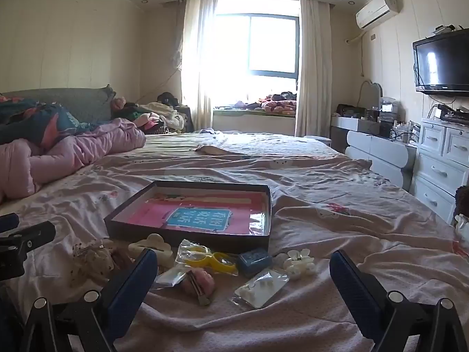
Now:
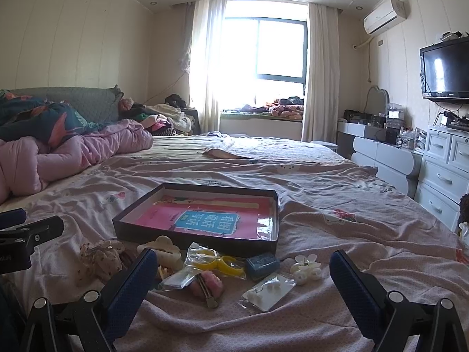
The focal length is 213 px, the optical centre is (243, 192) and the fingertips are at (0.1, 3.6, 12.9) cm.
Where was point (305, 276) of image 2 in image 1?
[299, 271]
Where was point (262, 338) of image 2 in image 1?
[254, 335]
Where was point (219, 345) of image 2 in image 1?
[211, 343]
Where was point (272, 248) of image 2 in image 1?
[264, 244]
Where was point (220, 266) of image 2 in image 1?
[211, 263]
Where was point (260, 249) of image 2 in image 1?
[252, 245]
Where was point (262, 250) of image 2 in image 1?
[255, 246]
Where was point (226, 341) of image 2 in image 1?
[218, 339]
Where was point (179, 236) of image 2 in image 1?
[170, 233]
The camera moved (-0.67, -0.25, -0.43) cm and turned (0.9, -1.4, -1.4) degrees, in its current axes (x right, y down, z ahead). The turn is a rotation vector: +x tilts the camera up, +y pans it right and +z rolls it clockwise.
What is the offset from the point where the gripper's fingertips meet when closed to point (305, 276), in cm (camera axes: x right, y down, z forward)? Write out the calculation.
In image 1: (299, 271)
Lens distortion: small
Corrected for the turn = (299, 271) rotated by (-0.9, 1.4, 1.4) degrees = (303, 277)
Shift in x = 303 − 305 = -2 px, too small to triangulate
Estimated depth ≈ 26.9 cm
Right of the camera ≈ 8.6 cm
Down from the camera ≈ 11.5 cm
Offset = (right, down, depth) − fingertips = (8.6, 11.5, 26.9) − (0.1, 3.6, 12.9) = (8.5, 7.9, 14.0) cm
Between the fingers? no
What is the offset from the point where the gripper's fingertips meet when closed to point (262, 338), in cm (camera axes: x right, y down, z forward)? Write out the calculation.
In image 1: (254, 335)
Lens distortion: too large to triangulate
Estimated depth ≈ 17.4 cm
Right of the camera ≈ 1.9 cm
Down from the camera ≈ 14.4 cm
Offset = (right, down, depth) − fingertips = (1.9, 14.4, 17.4) − (0.1, 3.6, 12.9) = (1.8, 10.8, 4.5) cm
Between the fingers? no
